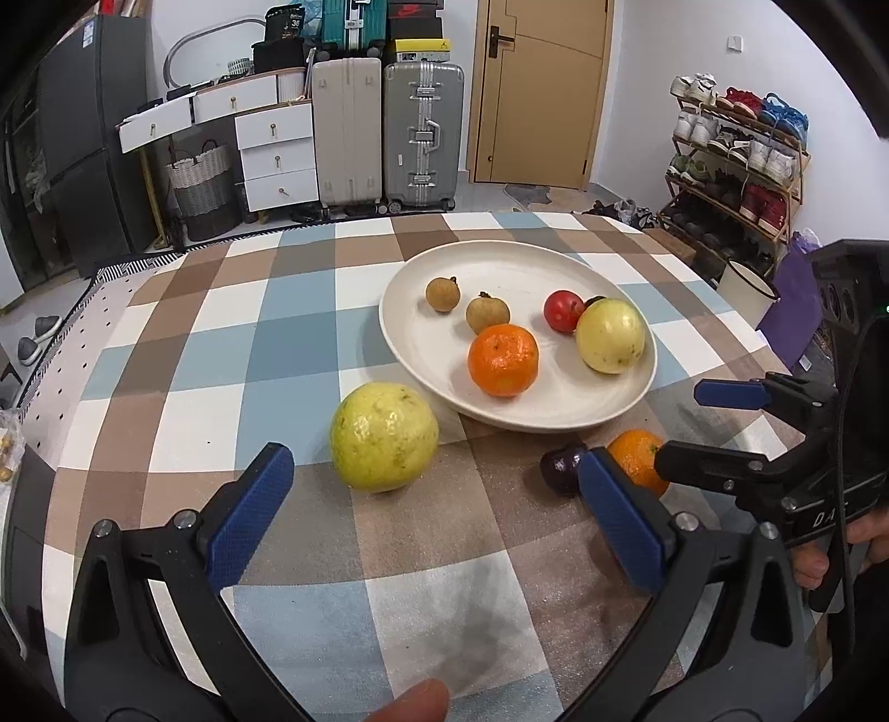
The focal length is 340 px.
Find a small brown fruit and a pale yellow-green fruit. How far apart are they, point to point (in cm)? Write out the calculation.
Small brown fruit: at (486, 311), depth ≈ 22.1 cm
Pale yellow-green fruit: at (384, 427), depth ≈ 13.2 cm
Difference across the image ≈ 7.7 cm
Depth difference = 22.1 - 13.2 = 8.9 cm
Total distance = √(difference across the image² + depth difference²) = √(7.7² + 8.9²) = 11.8 cm
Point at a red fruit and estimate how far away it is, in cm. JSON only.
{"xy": [563, 309], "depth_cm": 22.9}
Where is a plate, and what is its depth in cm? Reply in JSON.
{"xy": [569, 397], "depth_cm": 20.2}
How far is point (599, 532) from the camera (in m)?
0.14
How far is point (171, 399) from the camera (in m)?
0.18
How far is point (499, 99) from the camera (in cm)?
162.8
